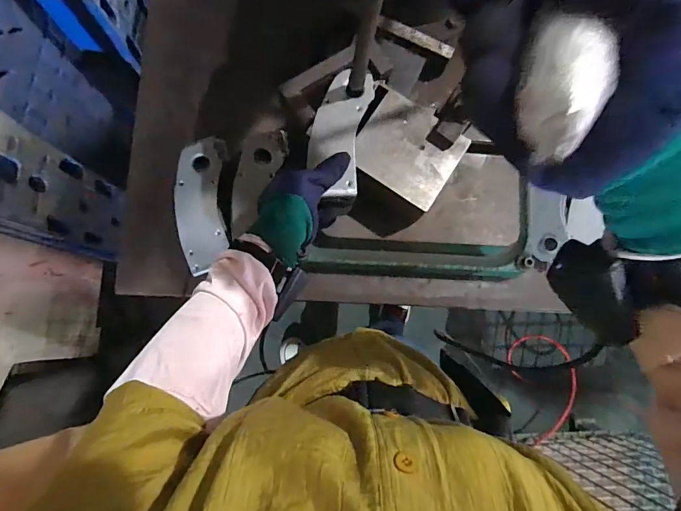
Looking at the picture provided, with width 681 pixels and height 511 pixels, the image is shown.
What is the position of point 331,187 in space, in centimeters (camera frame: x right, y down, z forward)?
(-1.2, -8.3, 49.3)

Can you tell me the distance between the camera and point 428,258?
60.5 centimetres

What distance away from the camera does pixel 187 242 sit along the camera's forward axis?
0.55m

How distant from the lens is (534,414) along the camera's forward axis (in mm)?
1282

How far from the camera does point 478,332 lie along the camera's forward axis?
1.38 meters

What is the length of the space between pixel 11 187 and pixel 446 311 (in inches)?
46.71

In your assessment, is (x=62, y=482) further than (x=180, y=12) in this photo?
No

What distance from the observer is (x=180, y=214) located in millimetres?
551

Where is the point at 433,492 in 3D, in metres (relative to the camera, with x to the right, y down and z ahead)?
(0.051, 0.128, 0.218)

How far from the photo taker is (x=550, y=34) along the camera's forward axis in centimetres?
16.7

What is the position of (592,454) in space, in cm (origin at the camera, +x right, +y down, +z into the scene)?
(68.7, 54.0, 109.3)

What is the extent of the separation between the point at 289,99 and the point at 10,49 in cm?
56.7

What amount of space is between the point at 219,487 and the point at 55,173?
0.68 meters

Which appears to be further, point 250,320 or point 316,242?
point 316,242

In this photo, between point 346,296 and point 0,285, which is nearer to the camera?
point 346,296

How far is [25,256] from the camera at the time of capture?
0.87m

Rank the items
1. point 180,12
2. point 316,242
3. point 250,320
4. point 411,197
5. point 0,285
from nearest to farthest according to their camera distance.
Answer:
point 250,320, point 411,197, point 316,242, point 180,12, point 0,285

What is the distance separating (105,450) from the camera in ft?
0.86

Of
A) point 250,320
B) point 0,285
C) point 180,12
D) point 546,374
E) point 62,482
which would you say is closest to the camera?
point 62,482

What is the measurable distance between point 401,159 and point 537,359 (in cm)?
113.2

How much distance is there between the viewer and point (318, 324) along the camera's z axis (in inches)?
52.95

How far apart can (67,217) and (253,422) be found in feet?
2.14

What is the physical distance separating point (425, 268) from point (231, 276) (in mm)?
322
